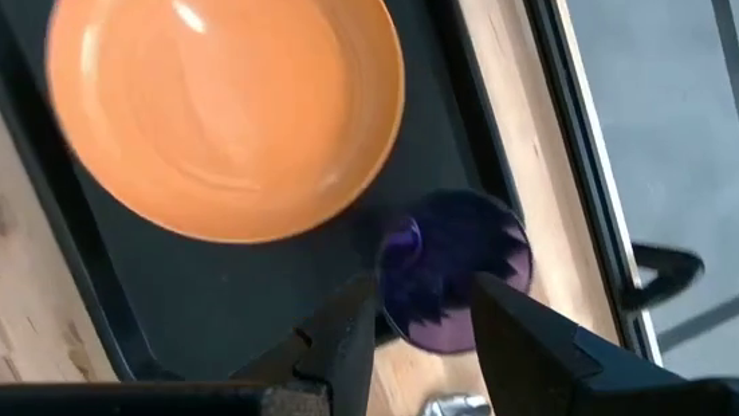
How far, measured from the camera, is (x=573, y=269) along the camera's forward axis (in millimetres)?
428

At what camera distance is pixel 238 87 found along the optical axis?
35.7 centimetres

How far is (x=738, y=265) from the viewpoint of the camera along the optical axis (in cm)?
151.0

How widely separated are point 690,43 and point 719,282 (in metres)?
0.85

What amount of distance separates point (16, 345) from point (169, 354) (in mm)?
109

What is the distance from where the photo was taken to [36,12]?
0.33m

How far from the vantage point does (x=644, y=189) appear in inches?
56.02

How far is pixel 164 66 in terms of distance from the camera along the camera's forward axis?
0.34 metres

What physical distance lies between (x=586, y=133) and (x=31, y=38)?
0.47 meters

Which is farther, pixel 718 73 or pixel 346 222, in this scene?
pixel 718 73

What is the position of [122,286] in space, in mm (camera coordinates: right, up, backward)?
(-195, -62, -348)

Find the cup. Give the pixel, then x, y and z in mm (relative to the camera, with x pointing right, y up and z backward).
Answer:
(452, 285), at (48, -44, -246)

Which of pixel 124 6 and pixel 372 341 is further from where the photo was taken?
pixel 124 6

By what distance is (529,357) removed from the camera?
7.2cm

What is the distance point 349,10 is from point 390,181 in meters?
0.15

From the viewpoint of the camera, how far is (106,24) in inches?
12.78

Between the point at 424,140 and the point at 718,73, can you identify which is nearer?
the point at 424,140

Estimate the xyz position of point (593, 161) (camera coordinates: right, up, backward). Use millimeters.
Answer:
(218, 45, -414)
